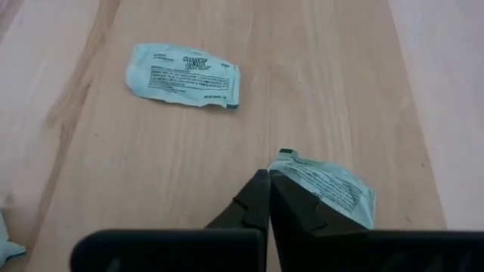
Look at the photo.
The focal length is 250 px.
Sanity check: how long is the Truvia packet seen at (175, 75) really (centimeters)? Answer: 6
